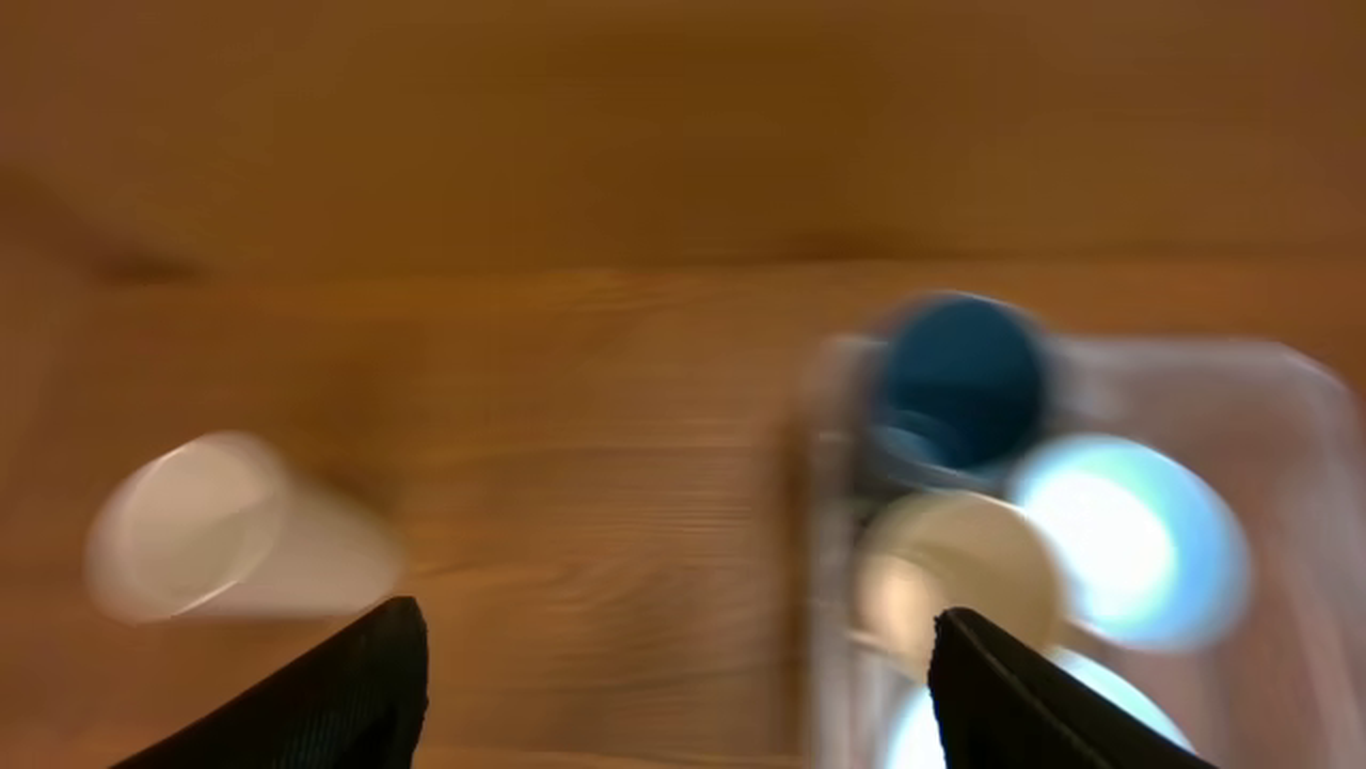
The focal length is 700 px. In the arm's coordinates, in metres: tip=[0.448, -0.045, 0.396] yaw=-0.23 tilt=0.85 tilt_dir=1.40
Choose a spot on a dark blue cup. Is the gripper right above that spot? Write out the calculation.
Dark blue cup: pixel (950, 344)
Going straight down, the gripper lands at: (718, 667)
Offset right in the image ≈ 0.117 m
Offset up in the image ≈ 0.145 m
Image right, in the arm's axes = (cos(yaw), sin(yaw)) = (cos(-0.23), sin(-0.23)) = (0.974, -0.228)
Image up, in the arm's axes = (-sin(yaw), cos(yaw)) = (0.228, 0.974)
Move = offset right × image right + offset up × image up = 0.117 × (0.974, -0.228) + 0.145 × (0.228, 0.974) = (0.147, 0.115) m
Goal = tip + move = (0.448, -0.045) + (0.147, 0.115) = (0.595, 0.070) m
Length of the move = √(0.147² + 0.115²) = 0.187 m
Lined up (within 0.02 m)? 0.187 ≥ 0.02, so no
